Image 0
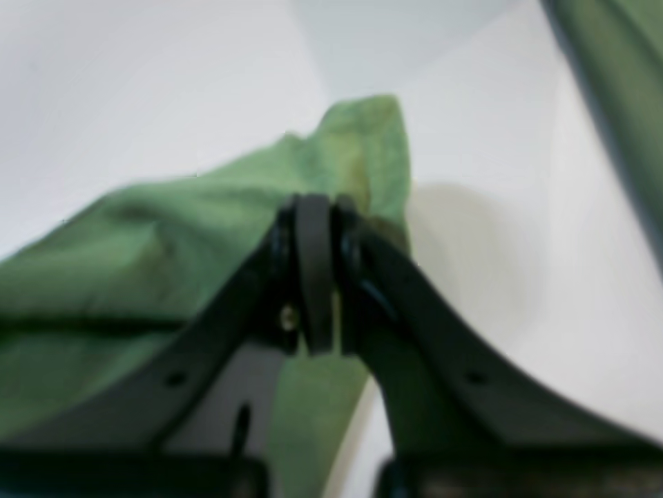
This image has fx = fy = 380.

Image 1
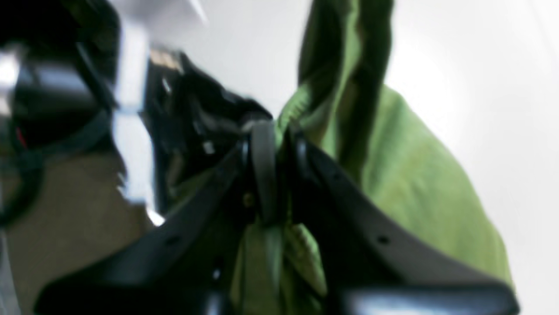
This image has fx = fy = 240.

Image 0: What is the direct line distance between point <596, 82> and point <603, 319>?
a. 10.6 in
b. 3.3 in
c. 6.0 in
c.
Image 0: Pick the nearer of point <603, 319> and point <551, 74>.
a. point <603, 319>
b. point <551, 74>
a.
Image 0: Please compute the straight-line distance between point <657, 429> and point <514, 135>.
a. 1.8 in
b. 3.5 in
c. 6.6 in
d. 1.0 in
c.
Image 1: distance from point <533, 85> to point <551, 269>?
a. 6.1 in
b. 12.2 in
a.
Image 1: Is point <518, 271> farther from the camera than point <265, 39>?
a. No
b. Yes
a.
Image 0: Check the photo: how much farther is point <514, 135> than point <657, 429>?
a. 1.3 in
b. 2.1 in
b.
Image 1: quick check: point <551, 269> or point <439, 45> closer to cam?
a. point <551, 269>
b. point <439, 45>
a.
